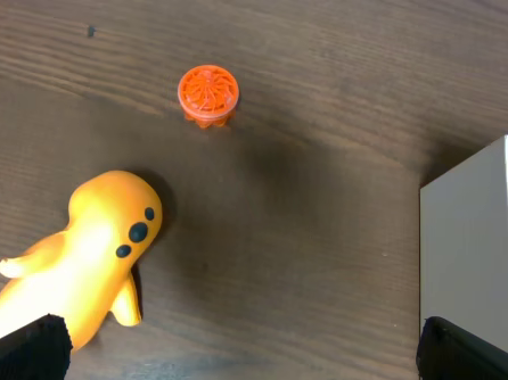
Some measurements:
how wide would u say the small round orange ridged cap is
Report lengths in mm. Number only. 51
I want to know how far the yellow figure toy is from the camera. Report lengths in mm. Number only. 224
